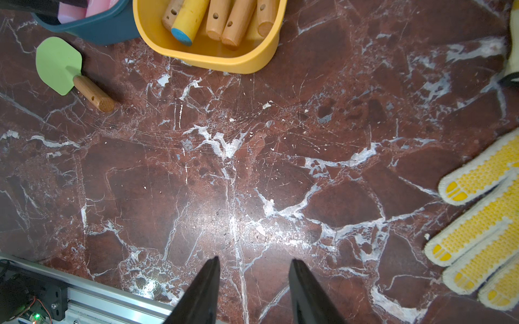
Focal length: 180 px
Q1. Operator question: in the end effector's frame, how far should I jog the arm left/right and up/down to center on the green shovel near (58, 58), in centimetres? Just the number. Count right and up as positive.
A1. -32.5, 9.7

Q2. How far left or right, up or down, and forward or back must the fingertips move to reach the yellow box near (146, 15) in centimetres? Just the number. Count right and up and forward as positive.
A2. -12.3, 13.5, 19.0

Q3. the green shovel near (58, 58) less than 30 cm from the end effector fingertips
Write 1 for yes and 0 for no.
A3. 0

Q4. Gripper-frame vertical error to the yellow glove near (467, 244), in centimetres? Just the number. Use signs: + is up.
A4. -7.9

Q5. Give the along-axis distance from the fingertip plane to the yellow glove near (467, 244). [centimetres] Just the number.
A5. 8.3

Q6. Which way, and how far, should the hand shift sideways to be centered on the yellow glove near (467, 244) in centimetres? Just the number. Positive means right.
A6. 23.8

